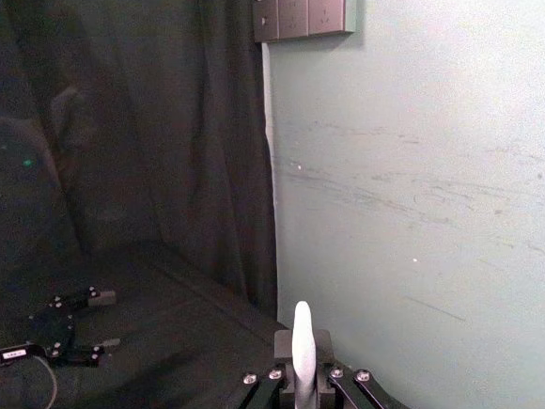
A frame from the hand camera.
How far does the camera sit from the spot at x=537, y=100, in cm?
approx. 53.4 centimeters
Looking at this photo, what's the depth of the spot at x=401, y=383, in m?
approx. 0.861 meters
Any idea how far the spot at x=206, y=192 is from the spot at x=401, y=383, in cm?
approx. 67.0 centimeters
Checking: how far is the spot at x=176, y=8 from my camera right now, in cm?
approx. 83.1 centimeters
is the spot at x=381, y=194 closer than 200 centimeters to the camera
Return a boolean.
true
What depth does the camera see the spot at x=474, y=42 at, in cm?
approx. 57.6 centimeters
